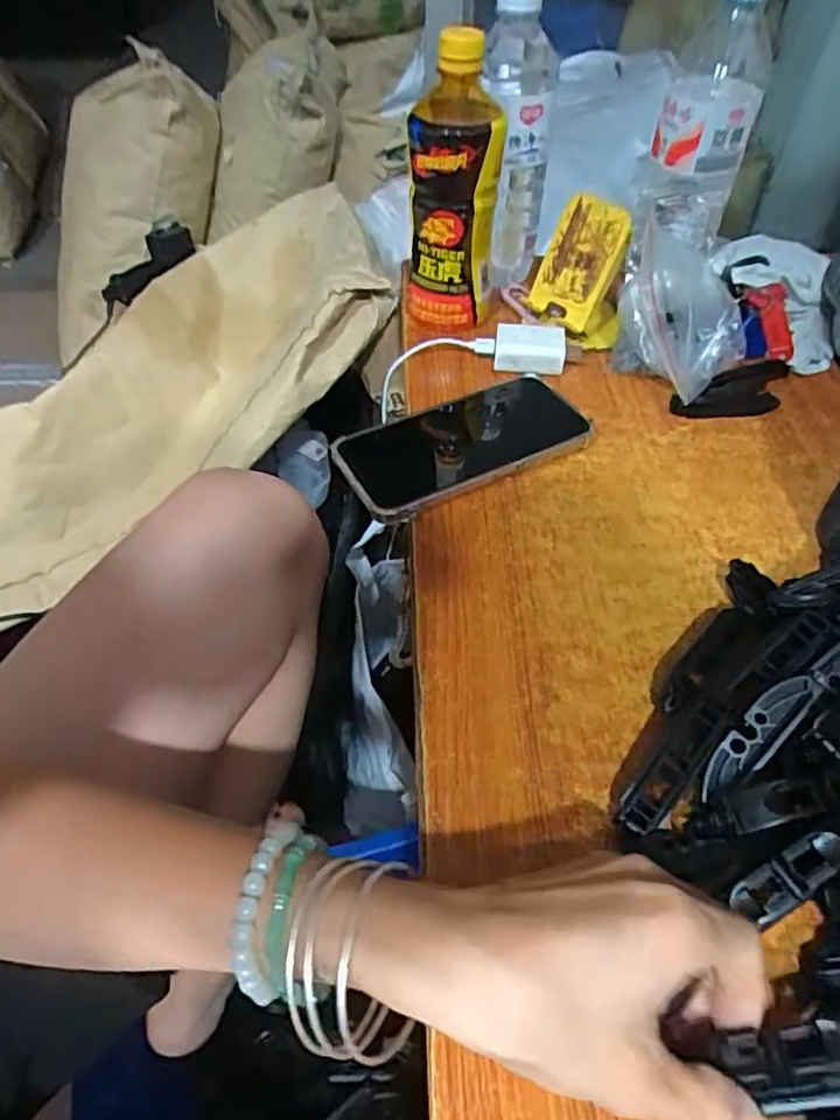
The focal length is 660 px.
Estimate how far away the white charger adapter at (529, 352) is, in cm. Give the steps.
Edges: (493, 349), (566, 349)
Physical span ~ 5.7 cm
Span in pixels = 566 - 493 = 73 px
Distance from the camera = focal length * physical span / span in pixels = 660 * 5.7 / 73 = 51.5 cm
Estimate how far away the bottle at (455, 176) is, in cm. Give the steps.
Edges: (456, 24), (453, 330)
Physical span ~ 23.4 cm
Span in pixels = sqrt((456 - 453)**2 + (330 - 24)**2) = 306 px
Distance from the camera = focal length * physical span / span in pixels = 660 * 23.4 / 306 = 50.5 cm
